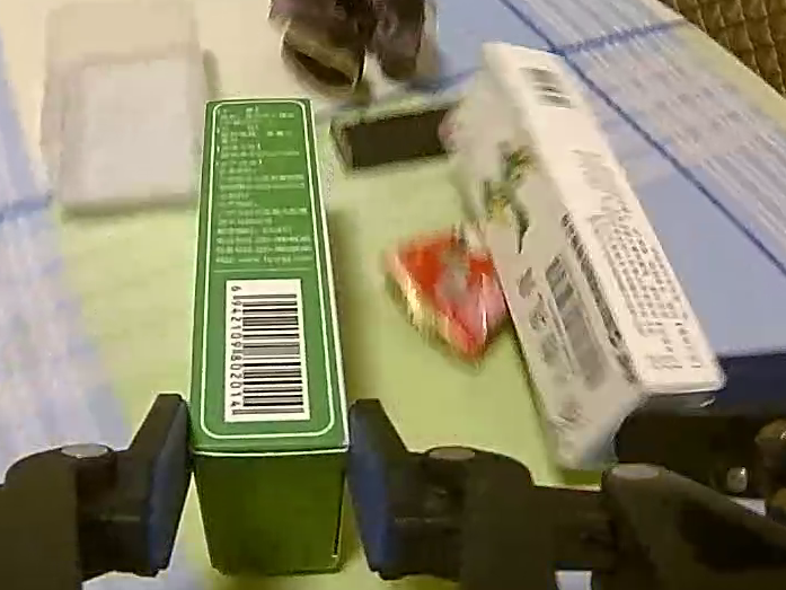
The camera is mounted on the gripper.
**Question:** Which is farther out, the red snack packet or the green box?
**Answer:** The red snack packet.

**Question:** Can you estimate how wide the green box actually is (cm)? No need to be exact. Write numbers in words.
**Answer:** Three centimetres.

**Question:** I'm curious how long the green box is. Report lengths in cm. No need to be exact. Write numbers in words.
**Answer:** Twelve centimetres.

**Question:** What's the distance between the red snack packet at 448,287 and the green box at 266,379 (cm)? No need to be exact. Write numbers in words.
**Answer:** Eleven centimetres.

